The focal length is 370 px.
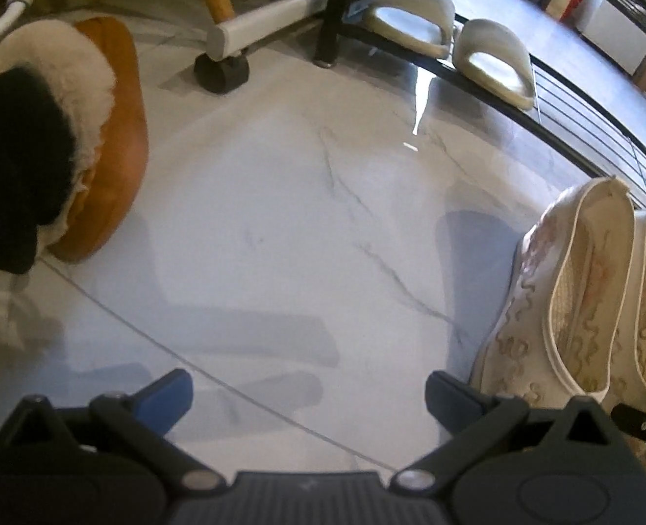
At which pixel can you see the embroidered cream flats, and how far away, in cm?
(589, 307), 19.8 cm

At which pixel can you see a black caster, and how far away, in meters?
[226, 64], 0.276 meters

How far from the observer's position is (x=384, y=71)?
1.281ft

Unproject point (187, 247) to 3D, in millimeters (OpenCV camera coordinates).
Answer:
(-83, -10, 212)

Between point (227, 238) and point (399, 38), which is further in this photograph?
point (399, 38)

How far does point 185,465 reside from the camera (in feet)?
0.195

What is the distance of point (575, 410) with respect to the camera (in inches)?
2.91

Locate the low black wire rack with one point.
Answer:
(608, 135)

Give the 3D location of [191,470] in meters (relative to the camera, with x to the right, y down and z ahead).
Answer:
(-0.025, 0.040, 0.059)

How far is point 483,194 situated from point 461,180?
2.3 cm

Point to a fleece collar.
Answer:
(86, 88)

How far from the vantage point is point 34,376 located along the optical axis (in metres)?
0.147

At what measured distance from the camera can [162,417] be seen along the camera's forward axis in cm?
10.1

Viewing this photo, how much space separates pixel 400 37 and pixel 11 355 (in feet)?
1.361

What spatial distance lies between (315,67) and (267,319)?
11.68 inches

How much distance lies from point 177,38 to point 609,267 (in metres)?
0.494

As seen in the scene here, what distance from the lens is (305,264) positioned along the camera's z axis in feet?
0.736

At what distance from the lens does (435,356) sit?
0.210 m

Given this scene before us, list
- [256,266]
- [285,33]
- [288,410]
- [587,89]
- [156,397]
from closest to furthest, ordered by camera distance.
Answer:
[156,397]
[288,410]
[256,266]
[285,33]
[587,89]

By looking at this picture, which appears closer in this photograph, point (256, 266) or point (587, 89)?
point (256, 266)

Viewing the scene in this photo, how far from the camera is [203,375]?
0.573ft
